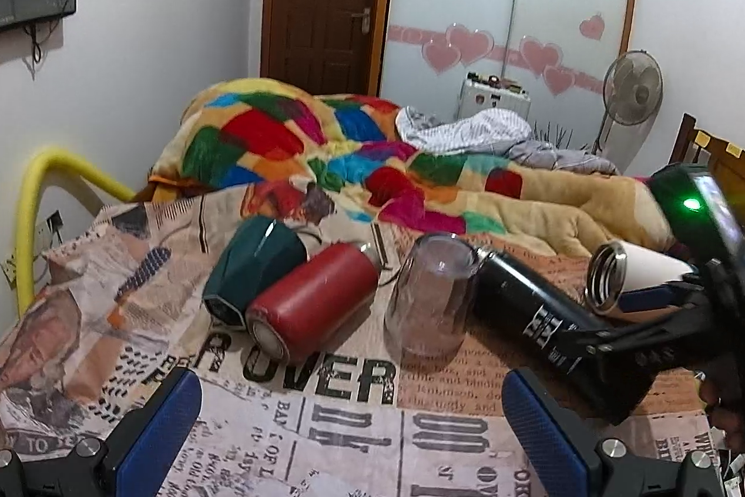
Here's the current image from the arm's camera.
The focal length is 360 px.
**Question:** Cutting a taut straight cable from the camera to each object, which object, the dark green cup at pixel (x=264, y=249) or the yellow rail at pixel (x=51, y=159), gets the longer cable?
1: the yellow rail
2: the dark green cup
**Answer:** 1: the yellow rail

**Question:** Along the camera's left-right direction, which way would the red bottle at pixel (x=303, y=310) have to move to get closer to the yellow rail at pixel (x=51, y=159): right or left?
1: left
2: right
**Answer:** 1: left

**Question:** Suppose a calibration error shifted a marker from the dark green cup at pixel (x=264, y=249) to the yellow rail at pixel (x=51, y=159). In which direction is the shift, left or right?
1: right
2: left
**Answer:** 2: left

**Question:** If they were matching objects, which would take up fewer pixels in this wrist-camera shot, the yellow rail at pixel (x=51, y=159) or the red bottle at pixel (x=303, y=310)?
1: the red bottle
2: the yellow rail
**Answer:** 2: the yellow rail

